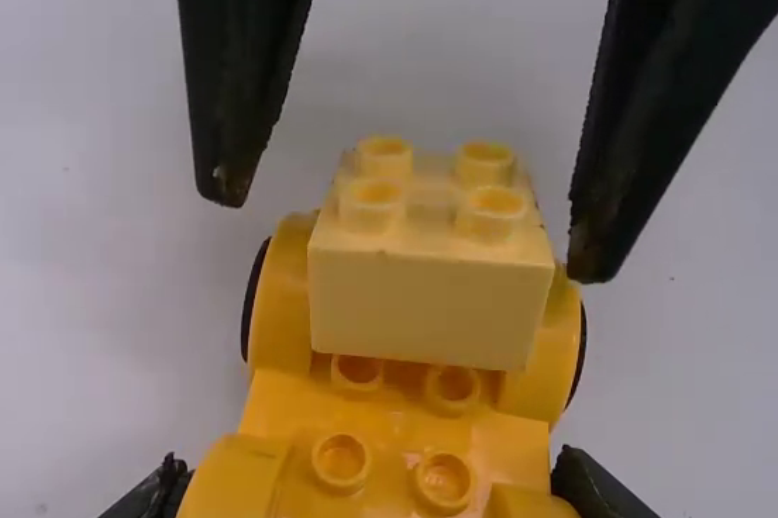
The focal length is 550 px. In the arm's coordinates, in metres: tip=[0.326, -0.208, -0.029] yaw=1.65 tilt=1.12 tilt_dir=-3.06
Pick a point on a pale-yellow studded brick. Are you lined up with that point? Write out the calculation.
Pale-yellow studded brick: at (429, 294)
Going straight down, the gripper lands at: (348, 490)
Error right in the picture ≈ 0.011 m
Error up in the picture ≈ 0.017 m
Picture right, in the arm's axes = (cos(yaw), sin(yaw)) = (cos(1.65), sin(1.65)) = (-0.079, 0.997)
Picture up, in the arm's axes = (-sin(yaw), cos(yaw)) = (-0.997, -0.079)
Move = error right × picture right + error up × picture up = 0.011 × (-0.079, 0.997) + 0.017 × (-0.997, -0.079) = (-0.018, 0.010) m
Goal = tip + move = (0.326, -0.208) + (-0.018, 0.010) = (0.308, -0.198) m
Distance to move = √((-0.018)² + 0.010²) = 0.021 m
Lined up (within 0.02 m)? 0.021 ≥ 0.02, so no
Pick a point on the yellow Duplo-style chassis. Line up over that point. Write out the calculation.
Yellow Duplo-style chassis: at (420, 434)
Going straight down, the gripper lands at: (348, 490)
Error right in the picture ≈ 0.012 m
Error up in the picture ≈ 0.007 m
Picture right, in the arm's axes = (cos(yaw), sin(yaw)) = (cos(1.65), sin(1.65)) = (-0.079, 0.997)
Picture up, in the arm's axes = (-sin(yaw), cos(yaw)) = (-0.997, -0.079)
Move = error right × picture right + error up × picture up = 0.012 × (-0.079, 0.997) + 0.007 × (-0.997, -0.079) = (-0.008, 0.011) m
Goal = tip + move = (0.326, -0.208) + (-0.008, 0.011) = (0.318, -0.197) m
Distance to move = √((-0.008)² + 0.011²) = 0.014 m
Lined up before the move (within 0.02 m)? 0.014 < 0.02, so yes
